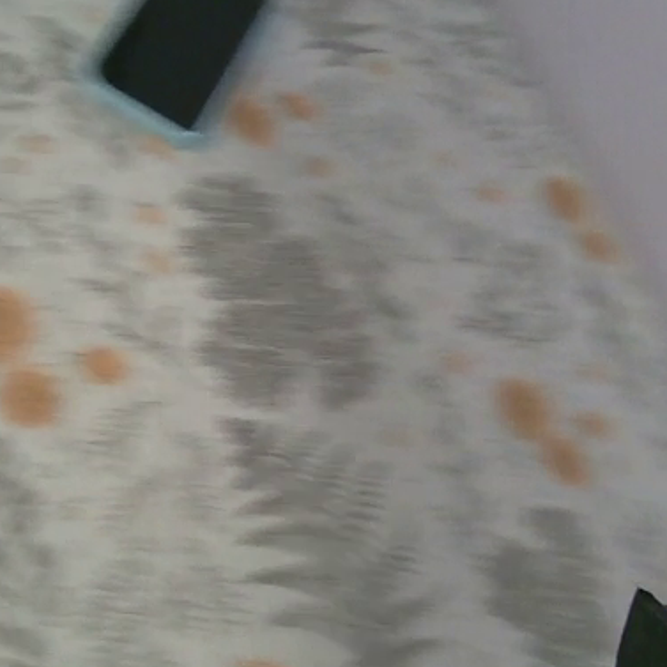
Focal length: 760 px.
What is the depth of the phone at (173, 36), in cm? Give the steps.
Real span ≈ 7.6 cm
Edges: (127, 7), (240, 77)
Span in the image = √((240 − 127)² + (77 − 7)²) = 133 px
Distance = focal length × real span ÷ span in the image = 760 × 7.6 ÷ 133 = 43.4 cm
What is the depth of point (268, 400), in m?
0.40
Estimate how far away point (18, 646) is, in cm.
31.1
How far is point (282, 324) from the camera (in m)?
0.42
